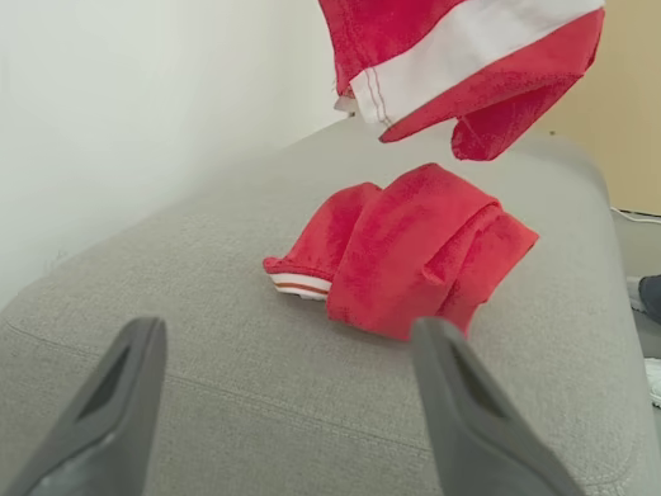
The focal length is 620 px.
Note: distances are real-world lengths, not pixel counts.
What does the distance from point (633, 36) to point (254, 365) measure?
5.021ft

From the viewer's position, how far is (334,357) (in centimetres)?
41.1

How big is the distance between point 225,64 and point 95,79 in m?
0.34

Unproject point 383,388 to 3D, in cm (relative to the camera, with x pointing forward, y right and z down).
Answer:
(39.0, 3.3, 8.8)

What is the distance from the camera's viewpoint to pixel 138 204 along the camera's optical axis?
1.00 metres

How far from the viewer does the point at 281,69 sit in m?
1.37

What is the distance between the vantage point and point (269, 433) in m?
0.39

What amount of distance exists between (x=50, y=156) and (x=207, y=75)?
1.239 feet

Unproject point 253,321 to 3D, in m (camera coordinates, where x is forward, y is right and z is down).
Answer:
(0.436, -0.055, 0.052)

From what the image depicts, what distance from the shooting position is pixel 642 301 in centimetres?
116.9

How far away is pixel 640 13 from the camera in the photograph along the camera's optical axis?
1.54 meters

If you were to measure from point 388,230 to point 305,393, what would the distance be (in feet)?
0.38

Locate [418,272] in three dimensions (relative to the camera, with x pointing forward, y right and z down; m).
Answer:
(0.376, 0.052, 0.015)

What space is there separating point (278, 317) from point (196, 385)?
0.08 m

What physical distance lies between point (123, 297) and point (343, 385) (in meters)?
0.18

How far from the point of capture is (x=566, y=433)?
35.1 centimetres

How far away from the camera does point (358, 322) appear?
400mm

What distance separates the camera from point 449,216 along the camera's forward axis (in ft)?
1.28
